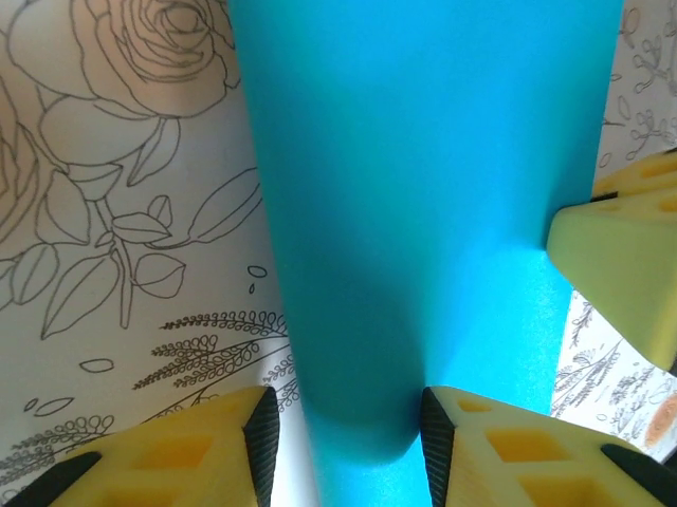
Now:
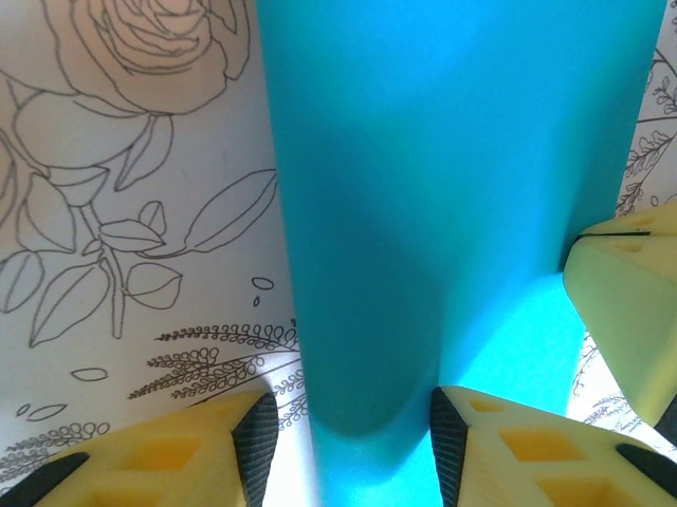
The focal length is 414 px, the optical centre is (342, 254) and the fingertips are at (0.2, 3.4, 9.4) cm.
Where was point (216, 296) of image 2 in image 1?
[216, 284]
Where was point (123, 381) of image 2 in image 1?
[128, 372]
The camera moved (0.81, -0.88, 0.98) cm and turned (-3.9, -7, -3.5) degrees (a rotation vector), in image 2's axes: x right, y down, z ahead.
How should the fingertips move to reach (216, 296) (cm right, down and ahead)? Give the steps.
In image 1: (216, 284)
Lens distortion: small
Corrected for the turn = (216, 284) rotated by (3.9, 7, 3.5) degrees = (269, 249)
Shift in x = 269 - 216 = 53 px
Pixels from centre = 269 - 342 = -73 px
Depth = (focal length * move right - pixels from centre * move ahead) / shift = (414 * 0.81 - (-73) * 0.98) / 53 = (335.34 - (-71.54)) / 53 = 406.88 / 53 = 7.7 cm
Right of the camera = (x - centre x) * depth / focal length = (216 - 342) * 7.7 / 414 = -2.3 cm
Down from the camera = (y - centre y) * depth / focal length = (296 - 254) * 7.7 / 414 = 0.8 cm
Offset = (right, down, depth) - fingertips = (-2.3, 0.8, 7.7) - (0.2, 3.4, 9.4) = (-2.5, -2.6, -1.7) cm
If I closed now, would that point be between the fingertips? no
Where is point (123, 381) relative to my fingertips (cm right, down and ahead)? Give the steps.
In image 1: (128, 372)
Lens distortion: small
Corrected for the turn = (128, 372) rotated by (3.9, 7, 3.5) degrees = (186, 326)
Shift in x = 186 - 123 = 63 px
Pixels from centre = 186 - 342 = -156 px
Depth = (focal length * move right - pixels from centre * move ahead) / shift = (414 * 0.81 - (-156) * 0.98) / 63 = (335.34 - (-152.88)) / 63 = 488.22 / 63 = 7.7 cm
Right of the camera = (x - centre x) * depth / focal length = (123 - 342) * 7.7 / 414 = -4.1 cm
Down from the camera = (y - centre y) * depth / focal length = (381 - 254) * 7.7 / 414 = 2.4 cm
Offset = (right, down, depth) - fingertips = (-4.1, 2.4, 7.7) - (0.2, 3.4, 9.4) = (-4.3, -1.0, -1.7) cm
If I closed now, would that point be between the fingertips? maybe
